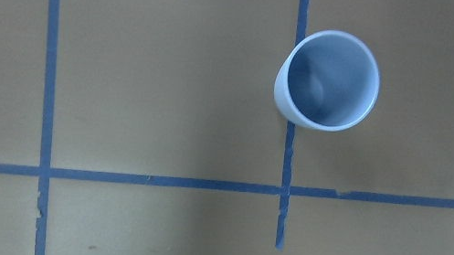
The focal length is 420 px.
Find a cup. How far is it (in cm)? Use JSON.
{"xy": [326, 82], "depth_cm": 42.9}
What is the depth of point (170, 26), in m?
0.42
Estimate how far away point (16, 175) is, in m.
0.42
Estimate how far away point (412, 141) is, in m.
0.46
